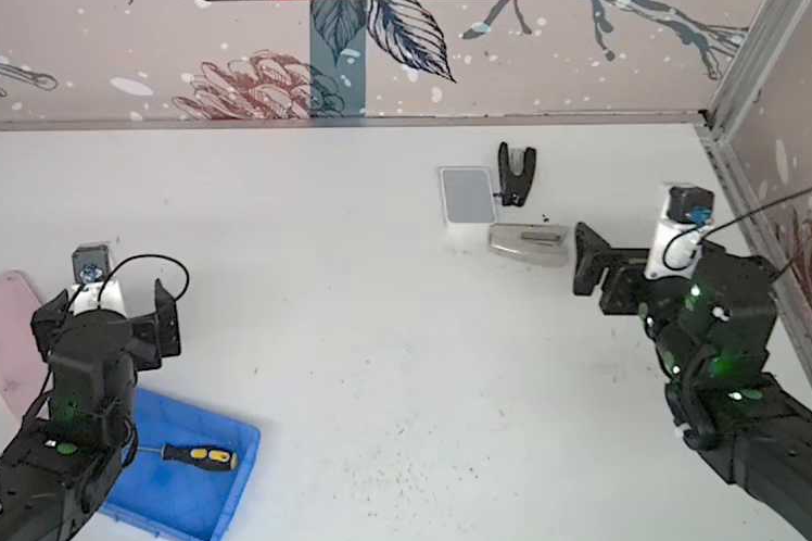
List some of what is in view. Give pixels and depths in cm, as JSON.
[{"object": "black stapler", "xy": [514, 185], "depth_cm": 113.1}]
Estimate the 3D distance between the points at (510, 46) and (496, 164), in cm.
17.8
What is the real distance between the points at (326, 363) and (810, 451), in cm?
52.7
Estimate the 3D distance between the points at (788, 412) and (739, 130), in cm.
75.7
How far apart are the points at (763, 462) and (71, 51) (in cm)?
99.0
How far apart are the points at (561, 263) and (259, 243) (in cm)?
40.8
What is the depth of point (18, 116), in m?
1.261
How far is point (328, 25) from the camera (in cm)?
115.5
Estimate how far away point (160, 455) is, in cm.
88.0
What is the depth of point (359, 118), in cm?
127.2
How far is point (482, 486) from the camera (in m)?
0.881
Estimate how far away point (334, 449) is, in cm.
90.6
